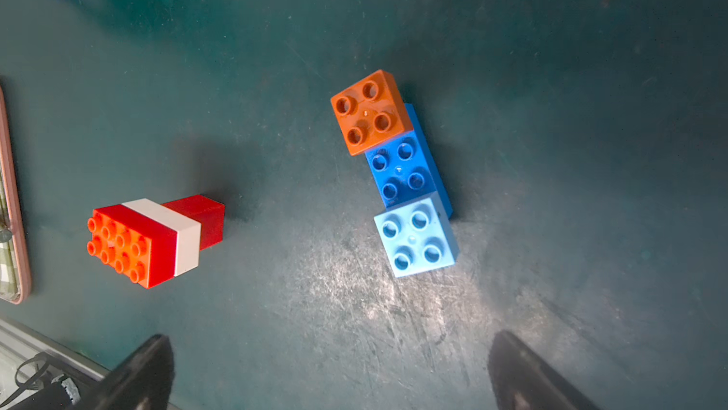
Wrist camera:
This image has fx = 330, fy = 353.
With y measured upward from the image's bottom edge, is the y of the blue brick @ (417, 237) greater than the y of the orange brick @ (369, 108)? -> no
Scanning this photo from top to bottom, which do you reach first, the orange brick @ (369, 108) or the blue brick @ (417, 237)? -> the orange brick
